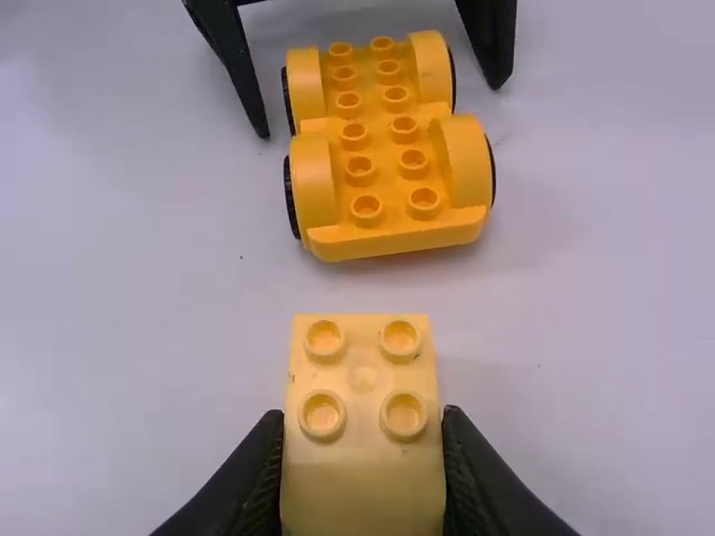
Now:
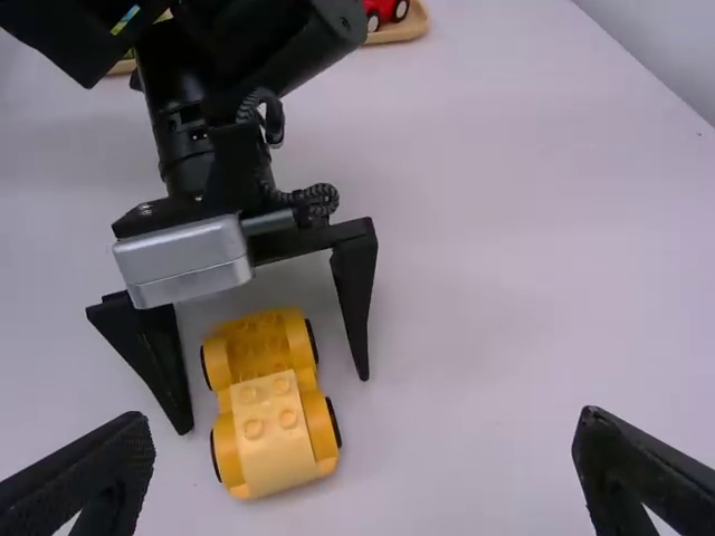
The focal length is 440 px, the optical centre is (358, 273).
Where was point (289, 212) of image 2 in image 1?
moved
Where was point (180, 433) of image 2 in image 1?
moved
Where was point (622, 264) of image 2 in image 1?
out of view
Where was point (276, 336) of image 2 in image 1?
[394, 61]
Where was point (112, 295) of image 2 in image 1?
out of view
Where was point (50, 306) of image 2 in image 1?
[114, 63]
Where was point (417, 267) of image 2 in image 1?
[610, 53]
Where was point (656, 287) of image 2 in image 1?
out of view
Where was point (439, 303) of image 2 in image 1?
[647, 94]
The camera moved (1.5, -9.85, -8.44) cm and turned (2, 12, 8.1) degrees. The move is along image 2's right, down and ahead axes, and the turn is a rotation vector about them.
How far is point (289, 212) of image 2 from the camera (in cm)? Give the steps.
In image 1: it moved, so can't triangulate
Estimated depth ≈ 19.8 cm
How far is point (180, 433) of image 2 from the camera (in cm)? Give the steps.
In image 1: it moved, so can't triangulate
Estimated depth ≈ 22.6 cm
